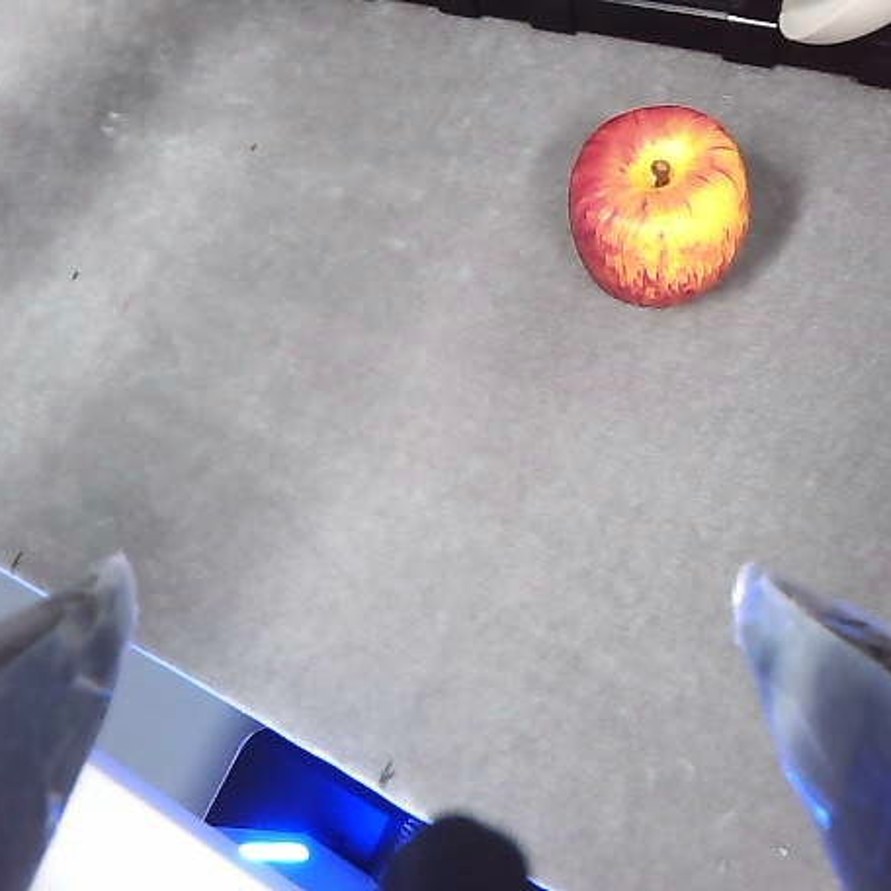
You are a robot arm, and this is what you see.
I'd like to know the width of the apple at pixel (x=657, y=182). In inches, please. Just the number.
2.6

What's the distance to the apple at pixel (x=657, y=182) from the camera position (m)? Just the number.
0.339

